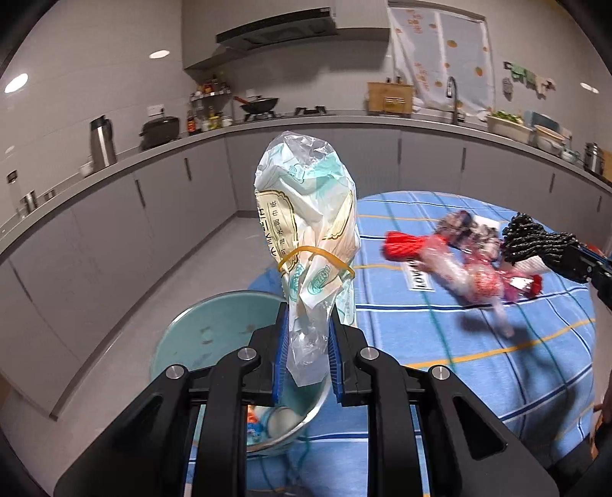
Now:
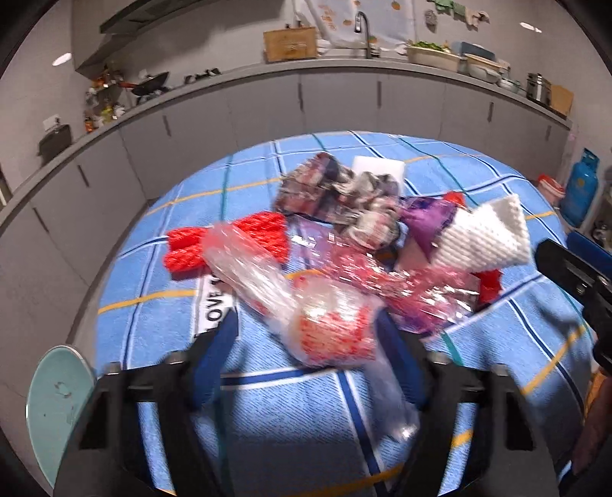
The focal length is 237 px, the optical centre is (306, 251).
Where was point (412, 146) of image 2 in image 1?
[497, 213]
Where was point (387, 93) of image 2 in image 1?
[470, 159]
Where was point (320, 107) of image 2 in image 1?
[414, 163]
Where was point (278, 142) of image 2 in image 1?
[412, 193]
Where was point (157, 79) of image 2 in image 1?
[267, 102]
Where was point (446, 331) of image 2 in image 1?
[518, 303]
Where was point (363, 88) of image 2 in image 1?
[451, 152]
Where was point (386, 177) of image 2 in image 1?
[494, 228]
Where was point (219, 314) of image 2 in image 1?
[421, 280]
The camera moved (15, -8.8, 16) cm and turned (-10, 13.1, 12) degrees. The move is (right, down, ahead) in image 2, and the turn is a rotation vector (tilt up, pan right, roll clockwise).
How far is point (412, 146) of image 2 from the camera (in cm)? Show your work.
Match in image 1: (497, 213)
Lens distortion: too large to triangulate
Estimated depth ≈ 35.1 cm
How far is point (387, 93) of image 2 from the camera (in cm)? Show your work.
Match in image 1: (470, 159)
Lens distortion: too large to triangulate
Estimated depth ≈ 103.3 cm
